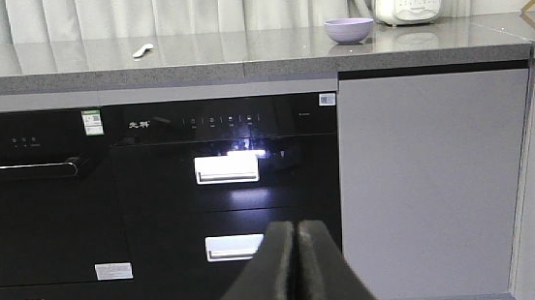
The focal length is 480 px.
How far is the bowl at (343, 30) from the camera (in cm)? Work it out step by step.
True size: about 11.4 cm
Edges: (327, 30), (370, 30)
Size in pixels = 370 - 327 = 43 px
Depth = focal length * true size / size in pixels = 480 * 11.4 / 43 = 127.3 cm
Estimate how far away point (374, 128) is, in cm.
122.9
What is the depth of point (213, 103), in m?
1.209
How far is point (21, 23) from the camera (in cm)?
177.3
